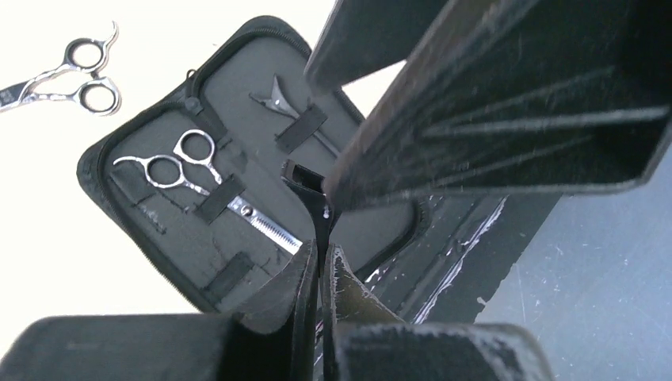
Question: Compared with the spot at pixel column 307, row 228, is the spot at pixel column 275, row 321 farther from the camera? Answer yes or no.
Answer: no

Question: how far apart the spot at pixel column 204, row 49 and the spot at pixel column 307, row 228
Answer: 16.6 centimetres

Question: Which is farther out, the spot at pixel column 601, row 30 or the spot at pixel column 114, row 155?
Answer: the spot at pixel column 114, row 155

